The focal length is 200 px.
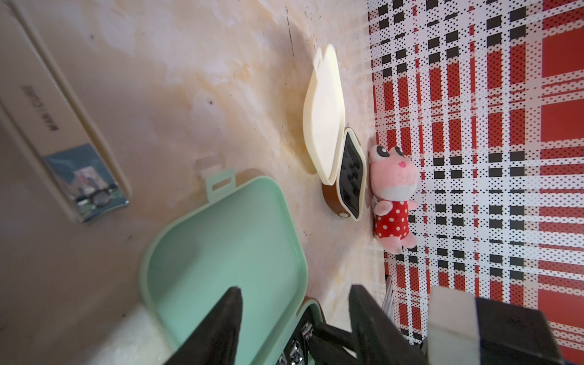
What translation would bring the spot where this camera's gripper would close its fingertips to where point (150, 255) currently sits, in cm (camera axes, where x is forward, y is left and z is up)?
(0.0, 6.7, 1.8)

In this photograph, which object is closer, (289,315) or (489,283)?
(289,315)

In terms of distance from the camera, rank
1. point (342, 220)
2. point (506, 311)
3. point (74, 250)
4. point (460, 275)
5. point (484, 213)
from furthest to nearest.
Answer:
point (460, 275), point (484, 213), point (342, 220), point (506, 311), point (74, 250)

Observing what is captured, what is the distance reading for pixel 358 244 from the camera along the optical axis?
1.183 feet

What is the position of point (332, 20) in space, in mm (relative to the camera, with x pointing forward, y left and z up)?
(291, -55, 213)

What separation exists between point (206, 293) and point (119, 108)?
3.85 inches

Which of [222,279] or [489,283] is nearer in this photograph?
[222,279]

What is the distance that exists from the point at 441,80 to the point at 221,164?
55.4 centimetres

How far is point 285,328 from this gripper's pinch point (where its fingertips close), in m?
0.091

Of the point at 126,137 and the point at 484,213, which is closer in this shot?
the point at 126,137

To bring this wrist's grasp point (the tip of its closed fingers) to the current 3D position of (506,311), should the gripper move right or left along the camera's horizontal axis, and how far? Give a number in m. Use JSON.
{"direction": "right", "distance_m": 0.105}

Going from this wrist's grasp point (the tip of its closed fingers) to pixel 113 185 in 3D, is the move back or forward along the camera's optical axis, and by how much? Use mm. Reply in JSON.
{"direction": "back", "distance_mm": 20}

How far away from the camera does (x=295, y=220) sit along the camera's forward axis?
0.198 metres

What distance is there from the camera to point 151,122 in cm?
9.8

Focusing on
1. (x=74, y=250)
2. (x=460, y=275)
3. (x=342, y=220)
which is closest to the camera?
(x=74, y=250)

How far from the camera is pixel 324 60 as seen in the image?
16.8 cm

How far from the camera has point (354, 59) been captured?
37.0cm

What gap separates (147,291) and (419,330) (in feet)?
2.424

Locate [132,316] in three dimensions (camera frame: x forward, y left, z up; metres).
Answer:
(0.089, 0.071, -0.055)

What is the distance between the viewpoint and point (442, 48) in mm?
460

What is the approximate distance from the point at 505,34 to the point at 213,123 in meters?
0.596

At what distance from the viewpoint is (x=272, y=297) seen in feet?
0.539

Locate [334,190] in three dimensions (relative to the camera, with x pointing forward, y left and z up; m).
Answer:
(0.238, -0.047, -0.011)

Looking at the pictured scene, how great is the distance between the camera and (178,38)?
0.109 meters

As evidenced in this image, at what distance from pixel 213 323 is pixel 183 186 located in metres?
0.066

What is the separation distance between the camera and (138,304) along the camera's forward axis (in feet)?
0.300

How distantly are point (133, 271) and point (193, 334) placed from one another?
0.152ft
